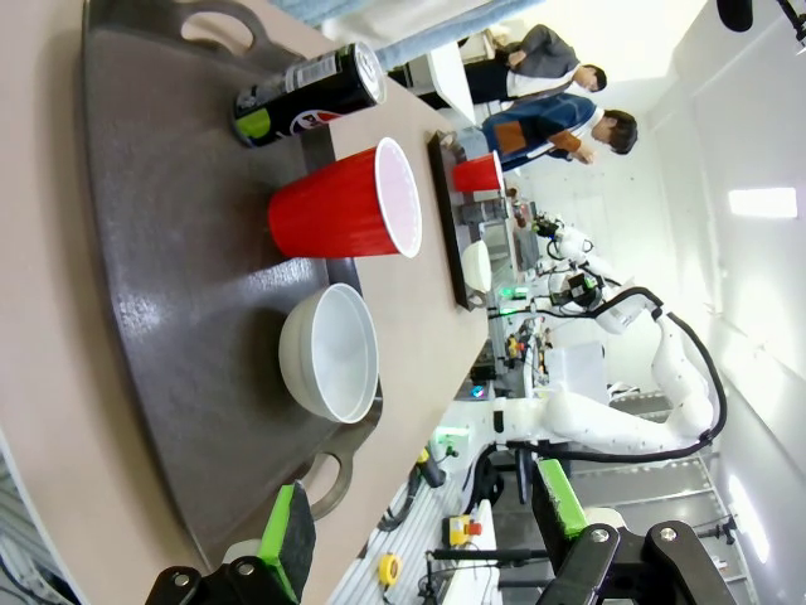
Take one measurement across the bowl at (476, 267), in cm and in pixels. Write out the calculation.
Physical span ≈ 10.7 cm
Edges: (472, 243), (480, 290)
Span in the image = √((480 - 472)² + (290 - 243)²) = 48 px
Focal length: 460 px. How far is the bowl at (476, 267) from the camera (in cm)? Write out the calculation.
Depth = focal length × physical span / span in the image = 460 × 10.7 / 48 = 102.5 cm
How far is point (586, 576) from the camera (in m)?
0.07
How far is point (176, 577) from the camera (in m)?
0.08
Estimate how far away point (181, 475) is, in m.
0.24
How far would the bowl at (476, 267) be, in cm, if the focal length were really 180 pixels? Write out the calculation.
Depth = focal length × physical span / span in the image = 180 × 10.7 / 48 = 40.1 cm
